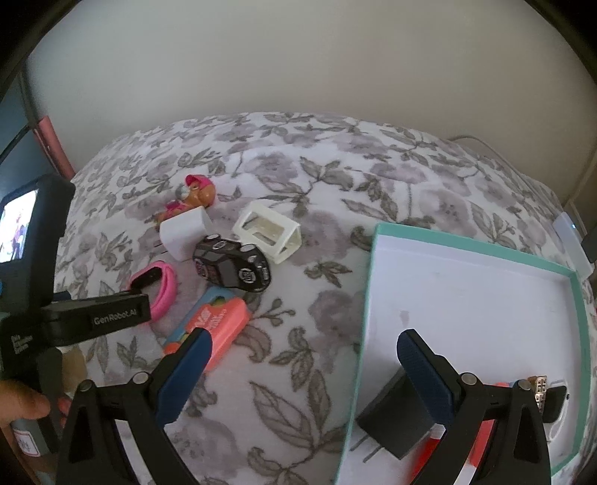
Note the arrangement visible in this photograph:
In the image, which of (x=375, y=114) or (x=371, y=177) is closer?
(x=371, y=177)

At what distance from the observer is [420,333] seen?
14.9 centimetres

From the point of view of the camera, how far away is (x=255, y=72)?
1.073 feet

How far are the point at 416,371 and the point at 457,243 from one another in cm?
13.0

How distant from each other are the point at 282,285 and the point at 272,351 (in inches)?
2.09

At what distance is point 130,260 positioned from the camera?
0.677ft

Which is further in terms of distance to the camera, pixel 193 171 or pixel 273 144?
pixel 273 144

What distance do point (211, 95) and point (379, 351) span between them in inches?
21.91

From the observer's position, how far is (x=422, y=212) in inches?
8.38

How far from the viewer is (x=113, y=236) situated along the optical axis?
22.7 cm

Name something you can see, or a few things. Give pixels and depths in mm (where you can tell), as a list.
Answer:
- white charger (184,233): 172 mm
- black toy car (231,265): 149 mm
- teal-rimmed box (377,261)
- coral card pack (216,325): 145 mm
- black plug adapter (391,422): 98 mm

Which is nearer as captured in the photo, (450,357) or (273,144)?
(450,357)

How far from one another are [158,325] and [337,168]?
253 millimetres

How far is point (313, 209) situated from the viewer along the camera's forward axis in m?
0.21

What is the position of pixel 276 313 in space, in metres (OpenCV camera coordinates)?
(-0.020, 0.038, 0.170)

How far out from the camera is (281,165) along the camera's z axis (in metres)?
0.26

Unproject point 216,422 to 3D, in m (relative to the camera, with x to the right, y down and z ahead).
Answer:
(-0.061, 0.113, 0.126)

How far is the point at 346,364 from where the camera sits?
14.6 cm
